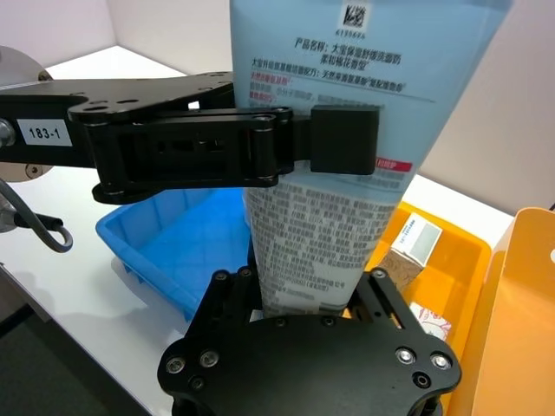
closest to lens, the spot at pixel x=115, y=288 or the spot at pixel x=122, y=65 - the spot at pixel x=115, y=288
the spot at pixel x=394, y=386 depth - 9.7 cm
farther object (the spot at pixel x=159, y=213 | the spot at pixel x=425, y=178) - the spot at pixel x=425, y=178
the spot at pixel x=516, y=282 rearward offset from the spot at pixel x=381, y=279 - 25.6 cm
the spot at pixel x=381, y=279 to the spot at pixel x=394, y=386 straight line - 5.8 cm
distance between the spot at pixel x=159, y=213 and the spot at pixel x=122, y=65 - 53.3 cm
